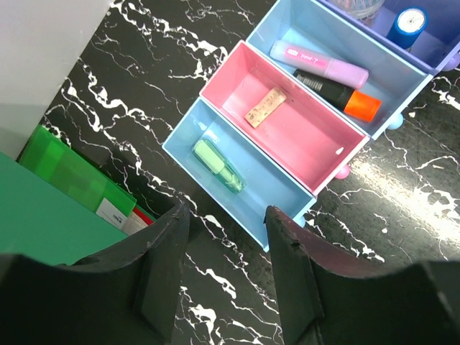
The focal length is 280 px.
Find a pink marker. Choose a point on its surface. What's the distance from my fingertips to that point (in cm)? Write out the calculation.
Where the fingertips would meet: at (227, 211), depth: about 14.9 cm
Pink marker: at (346, 73), depth: about 31.7 cm
Ahead = object depth - fingertip depth = 31.7 - 14.9 = 16.8 cm
Right of the fingertips: about 13.3 cm
Down from the fingertips: about -13.5 cm
Straight-line distance = sqrt(ahead^2 + right^2 + down^2) = sqrt(16.8^2 + 13.3^2 + (-13.5)^2) = 25.3 cm
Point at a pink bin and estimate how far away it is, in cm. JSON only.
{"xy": [305, 136], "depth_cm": 34.5}
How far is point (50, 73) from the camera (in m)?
0.43
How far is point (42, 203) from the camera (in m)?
0.32
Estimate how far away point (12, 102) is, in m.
0.41
